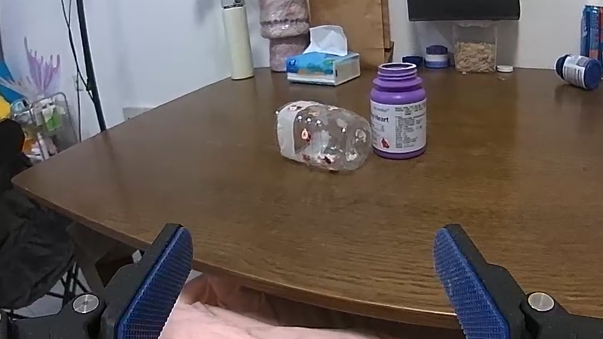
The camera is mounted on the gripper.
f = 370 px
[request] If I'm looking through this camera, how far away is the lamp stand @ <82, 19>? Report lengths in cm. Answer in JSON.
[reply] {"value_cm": 94.0}
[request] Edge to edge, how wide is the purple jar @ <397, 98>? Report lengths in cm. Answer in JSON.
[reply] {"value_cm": 6.0}
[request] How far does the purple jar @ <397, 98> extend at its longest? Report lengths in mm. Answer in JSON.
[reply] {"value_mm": 102}
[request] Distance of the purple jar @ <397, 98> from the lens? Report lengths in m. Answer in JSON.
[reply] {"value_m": 0.378}
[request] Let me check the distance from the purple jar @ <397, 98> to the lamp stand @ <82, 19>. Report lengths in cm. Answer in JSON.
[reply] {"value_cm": 101.3}
